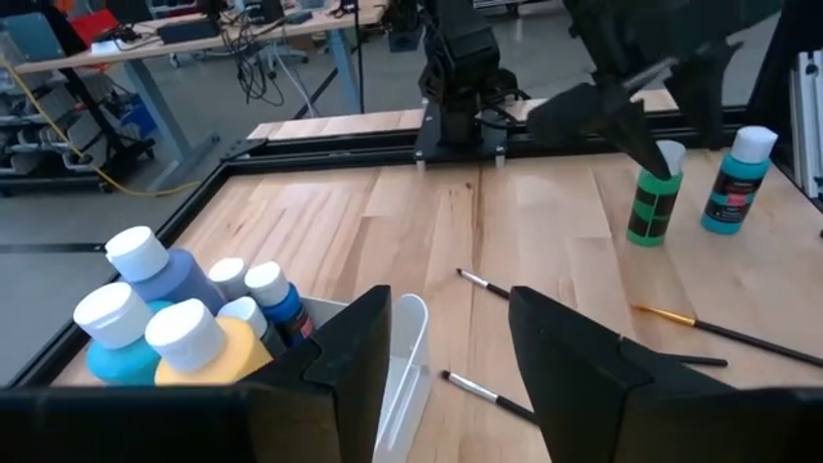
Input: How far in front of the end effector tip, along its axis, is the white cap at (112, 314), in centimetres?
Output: 7.9 cm
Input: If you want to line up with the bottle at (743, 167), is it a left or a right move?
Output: Right
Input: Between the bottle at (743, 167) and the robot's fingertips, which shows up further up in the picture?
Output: The bottle at (743, 167)
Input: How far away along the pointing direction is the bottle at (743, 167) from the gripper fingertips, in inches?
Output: 10.3 in
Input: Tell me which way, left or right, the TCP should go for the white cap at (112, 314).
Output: Left
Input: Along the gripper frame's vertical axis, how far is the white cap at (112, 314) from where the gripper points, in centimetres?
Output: Down: 5.0 cm
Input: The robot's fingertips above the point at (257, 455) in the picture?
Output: Yes
